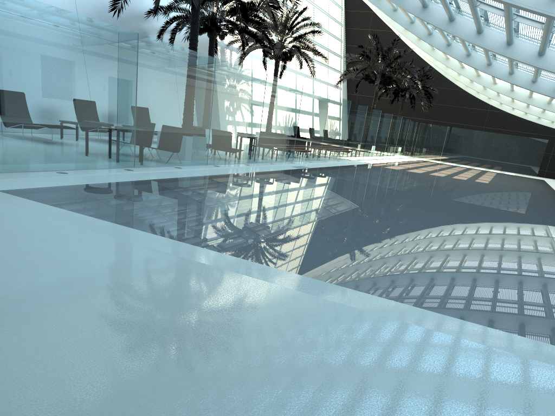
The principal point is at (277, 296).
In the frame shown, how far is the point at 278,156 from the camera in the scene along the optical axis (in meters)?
16.6

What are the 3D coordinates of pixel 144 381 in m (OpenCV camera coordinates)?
(-0.73, 0.47, 2.60)

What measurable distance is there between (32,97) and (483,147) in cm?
3530

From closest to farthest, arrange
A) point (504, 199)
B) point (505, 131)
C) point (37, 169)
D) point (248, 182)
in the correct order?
point (37, 169)
point (248, 182)
point (504, 199)
point (505, 131)

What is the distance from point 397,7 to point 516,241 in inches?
657

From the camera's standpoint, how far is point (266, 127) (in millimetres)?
15254

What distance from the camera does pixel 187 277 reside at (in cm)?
425

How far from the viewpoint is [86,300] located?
3.48 meters

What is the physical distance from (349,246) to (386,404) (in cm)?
397

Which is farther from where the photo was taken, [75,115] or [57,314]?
[75,115]

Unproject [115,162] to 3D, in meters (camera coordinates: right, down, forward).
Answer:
(-3.37, -2.78, 9.86)

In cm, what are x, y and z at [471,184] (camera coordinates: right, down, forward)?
(814, -465, 1980)

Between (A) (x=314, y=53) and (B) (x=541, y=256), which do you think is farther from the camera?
(A) (x=314, y=53)

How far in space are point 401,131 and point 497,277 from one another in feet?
95.8

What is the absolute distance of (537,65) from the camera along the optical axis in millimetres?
14027

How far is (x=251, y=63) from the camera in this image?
2589cm

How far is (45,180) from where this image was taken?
7.76 meters

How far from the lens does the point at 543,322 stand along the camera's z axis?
4.59m

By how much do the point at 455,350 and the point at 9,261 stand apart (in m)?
3.71

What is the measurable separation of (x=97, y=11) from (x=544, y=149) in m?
31.3

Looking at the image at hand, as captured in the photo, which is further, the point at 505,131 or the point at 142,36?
the point at 505,131

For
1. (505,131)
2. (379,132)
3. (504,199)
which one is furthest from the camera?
(505,131)

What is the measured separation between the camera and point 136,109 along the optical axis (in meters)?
9.99
